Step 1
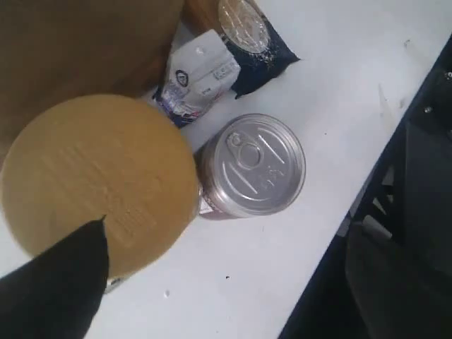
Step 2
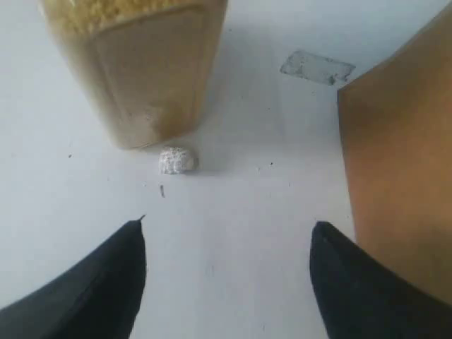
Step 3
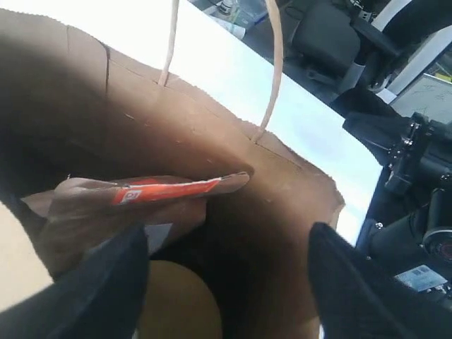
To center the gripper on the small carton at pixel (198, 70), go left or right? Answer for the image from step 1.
left

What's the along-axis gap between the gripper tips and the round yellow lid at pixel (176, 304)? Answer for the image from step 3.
0.079 m

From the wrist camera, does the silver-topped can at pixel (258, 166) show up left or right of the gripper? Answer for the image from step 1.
right

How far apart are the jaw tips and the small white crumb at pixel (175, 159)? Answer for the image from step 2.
0.095 m

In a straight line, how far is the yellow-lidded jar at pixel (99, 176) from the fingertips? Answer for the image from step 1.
0.087 m

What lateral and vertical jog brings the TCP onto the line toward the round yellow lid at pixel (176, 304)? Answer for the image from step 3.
left by 0.034 m and down by 0.100 m

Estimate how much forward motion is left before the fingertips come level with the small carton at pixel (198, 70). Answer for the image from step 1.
0.171 m

